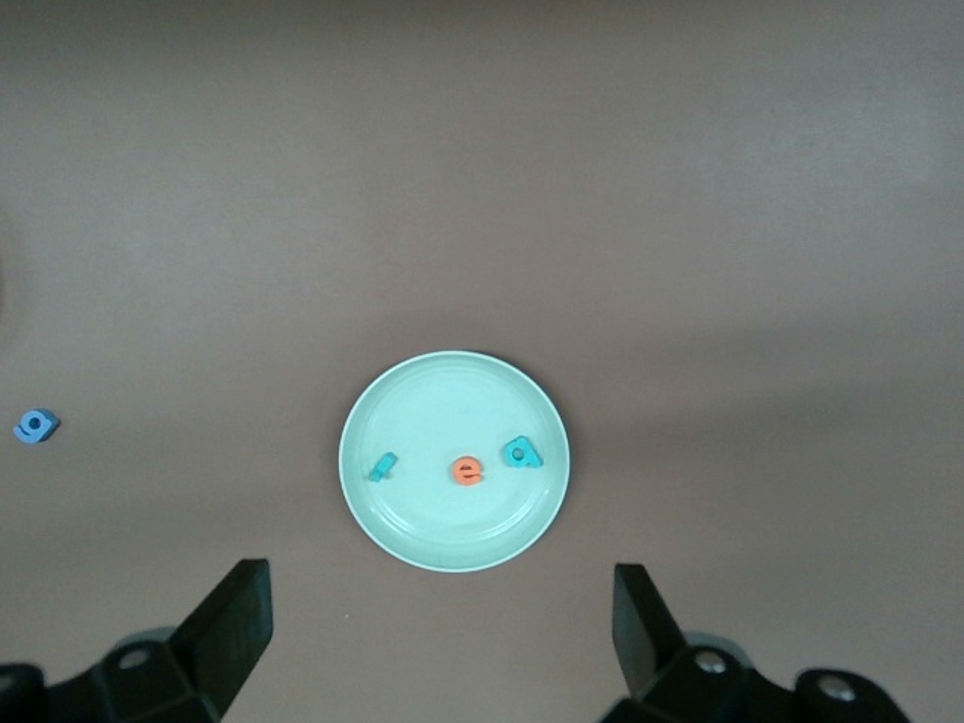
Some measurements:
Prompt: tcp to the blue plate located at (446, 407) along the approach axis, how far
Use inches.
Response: The remaining forward travel before the fingers are even with the blue plate is 13.8 inches.

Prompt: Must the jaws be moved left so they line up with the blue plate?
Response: Yes

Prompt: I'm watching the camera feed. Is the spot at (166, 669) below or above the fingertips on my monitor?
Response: In the image, the spot at (166, 669) is below the fingertips.

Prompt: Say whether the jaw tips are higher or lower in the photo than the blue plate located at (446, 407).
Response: In the photo, the jaw tips appear lower than the blue plate located at (446, 407).

